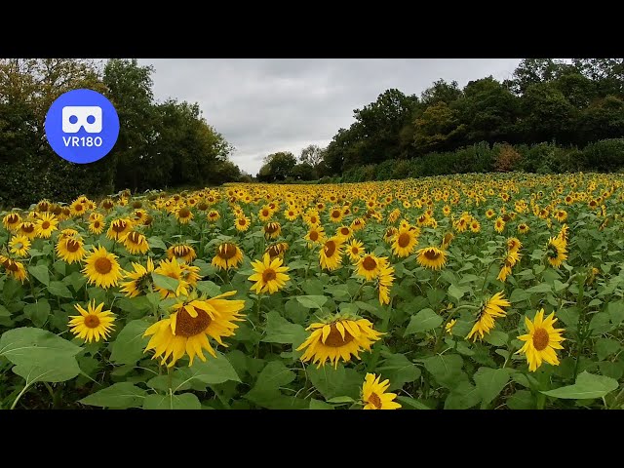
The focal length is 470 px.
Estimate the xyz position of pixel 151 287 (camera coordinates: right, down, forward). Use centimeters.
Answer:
(-46, 15, 134)

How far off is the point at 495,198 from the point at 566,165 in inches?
448

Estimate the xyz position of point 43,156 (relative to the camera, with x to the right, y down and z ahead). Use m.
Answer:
(-8.38, -2.42, 14.68)

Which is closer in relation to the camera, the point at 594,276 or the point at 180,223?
the point at 594,276

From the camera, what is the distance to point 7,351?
935 millimetres

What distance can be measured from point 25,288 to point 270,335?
1579 millimetres

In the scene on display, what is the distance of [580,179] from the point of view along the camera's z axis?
9.83 meters

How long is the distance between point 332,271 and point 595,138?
21.4m

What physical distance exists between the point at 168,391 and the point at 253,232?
80.0 inches

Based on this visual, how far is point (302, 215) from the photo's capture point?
420 cm

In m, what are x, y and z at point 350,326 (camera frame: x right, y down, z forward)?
(0.09, 0.21, 1.07)

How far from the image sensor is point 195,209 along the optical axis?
4660 mm

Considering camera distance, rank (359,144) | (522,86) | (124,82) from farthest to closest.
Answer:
(522,86) → (359,144) → (124,82)

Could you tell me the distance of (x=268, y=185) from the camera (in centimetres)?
1041

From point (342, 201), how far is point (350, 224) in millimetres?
2111

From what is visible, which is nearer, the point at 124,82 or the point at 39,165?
the point at 39,165

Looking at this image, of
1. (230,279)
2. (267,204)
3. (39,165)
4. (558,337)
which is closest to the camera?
(558,337)

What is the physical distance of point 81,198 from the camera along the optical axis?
12.4ft

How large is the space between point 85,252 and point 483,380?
76.4 inches

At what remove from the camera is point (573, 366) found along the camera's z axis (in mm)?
1693

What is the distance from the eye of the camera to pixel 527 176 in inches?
497

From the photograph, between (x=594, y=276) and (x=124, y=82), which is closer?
(x=594, y=276)

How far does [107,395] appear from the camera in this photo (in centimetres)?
115
